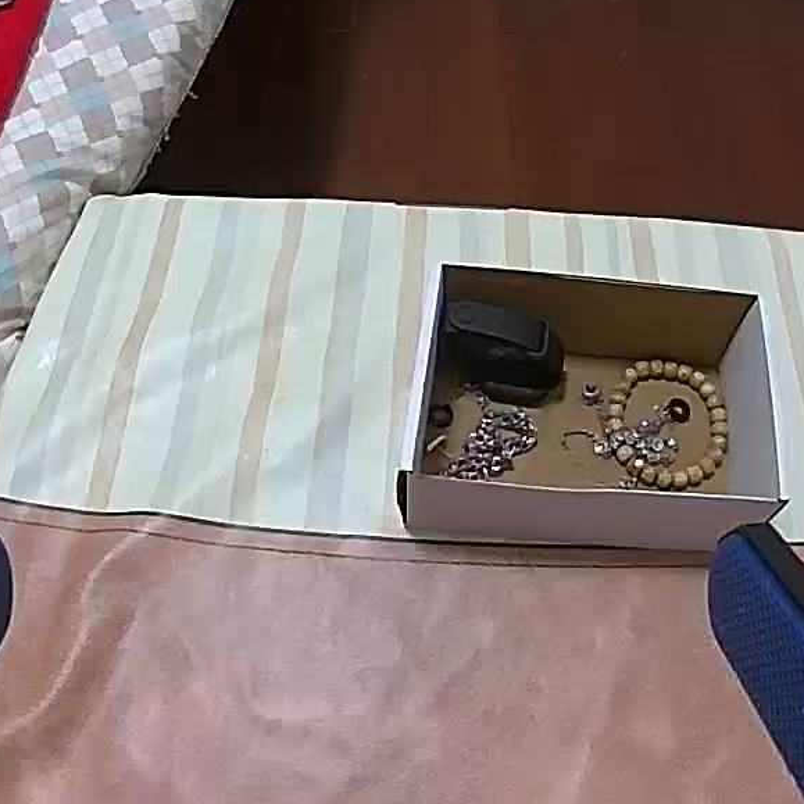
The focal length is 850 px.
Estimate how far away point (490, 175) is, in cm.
118.5
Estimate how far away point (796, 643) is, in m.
0.084
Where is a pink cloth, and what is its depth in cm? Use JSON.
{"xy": [350, 797], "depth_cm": 33.9}
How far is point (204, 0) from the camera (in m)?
0.745
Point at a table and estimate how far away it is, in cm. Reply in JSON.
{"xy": [211, 367], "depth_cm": 48.4}
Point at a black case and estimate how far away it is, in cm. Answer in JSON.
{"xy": [499, 349], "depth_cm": 44.0}
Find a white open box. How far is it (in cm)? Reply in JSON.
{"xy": [586, 520], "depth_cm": 38.0}
